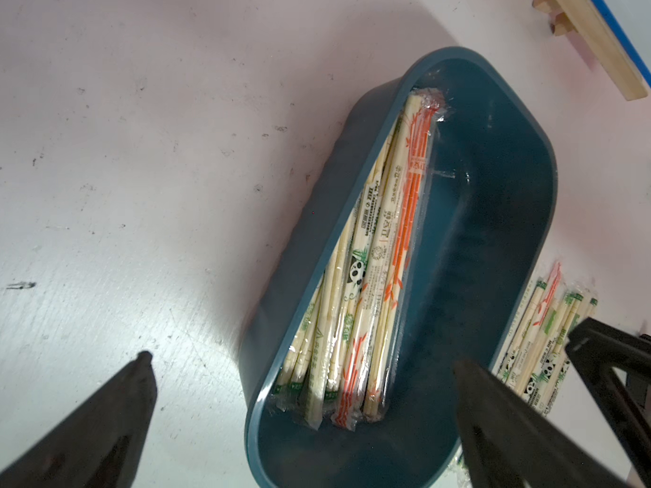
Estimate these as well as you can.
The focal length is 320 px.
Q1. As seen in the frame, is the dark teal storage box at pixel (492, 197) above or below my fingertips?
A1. Above

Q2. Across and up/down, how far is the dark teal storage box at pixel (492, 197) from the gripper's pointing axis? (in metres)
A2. Right: 0.159 metres, down: 0.028 metres

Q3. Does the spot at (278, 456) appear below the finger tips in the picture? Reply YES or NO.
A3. YES

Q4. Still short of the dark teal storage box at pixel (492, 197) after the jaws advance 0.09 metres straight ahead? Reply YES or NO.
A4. YES

